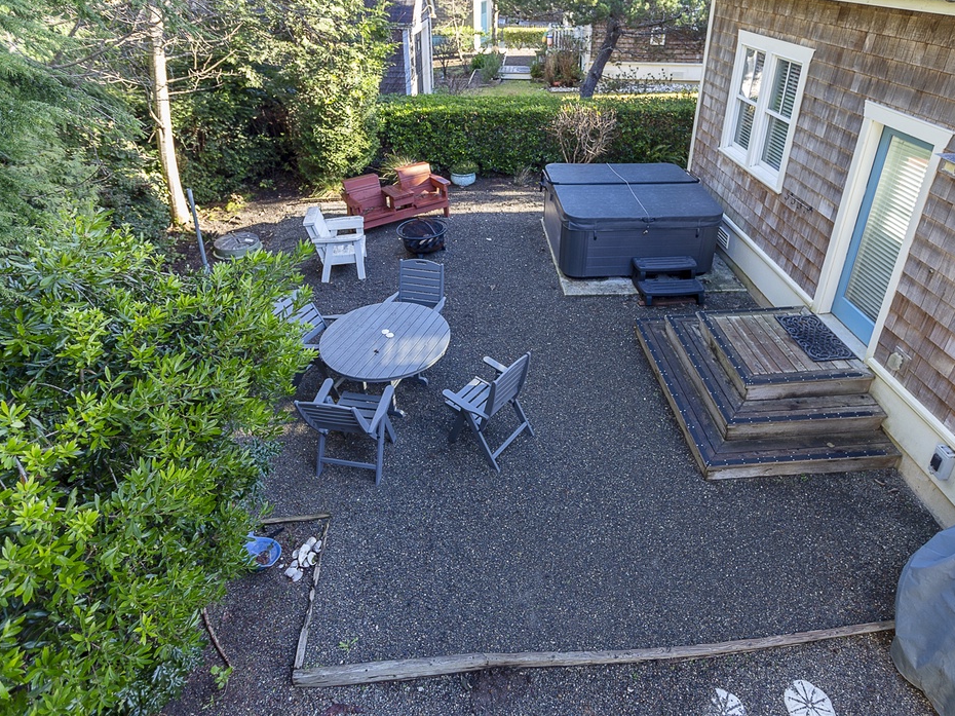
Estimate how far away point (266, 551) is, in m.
4.418
